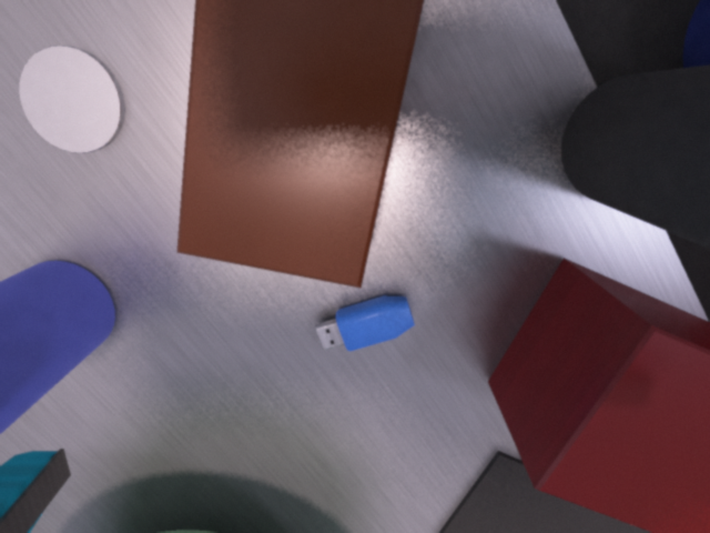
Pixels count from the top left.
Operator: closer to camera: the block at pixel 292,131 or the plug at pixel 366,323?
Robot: The block.
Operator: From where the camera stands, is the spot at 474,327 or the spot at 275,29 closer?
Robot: The spot at 275,29.
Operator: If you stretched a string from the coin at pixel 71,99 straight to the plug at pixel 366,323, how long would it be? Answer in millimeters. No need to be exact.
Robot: 93 mm.
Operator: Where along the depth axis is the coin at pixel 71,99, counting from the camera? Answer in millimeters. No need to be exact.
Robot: 114 mm.
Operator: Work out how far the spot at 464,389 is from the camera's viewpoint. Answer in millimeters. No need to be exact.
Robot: 141 mm.
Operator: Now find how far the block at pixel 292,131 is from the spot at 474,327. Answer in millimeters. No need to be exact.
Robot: 81 mm.
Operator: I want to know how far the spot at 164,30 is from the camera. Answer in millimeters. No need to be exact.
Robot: 110 mm.
